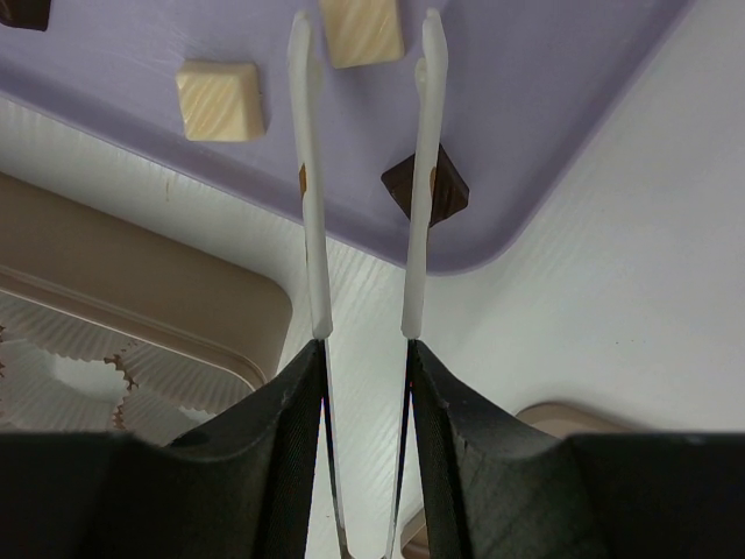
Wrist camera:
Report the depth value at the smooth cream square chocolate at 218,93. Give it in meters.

~0.16 m

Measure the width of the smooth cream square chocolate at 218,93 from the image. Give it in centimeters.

~3 cm

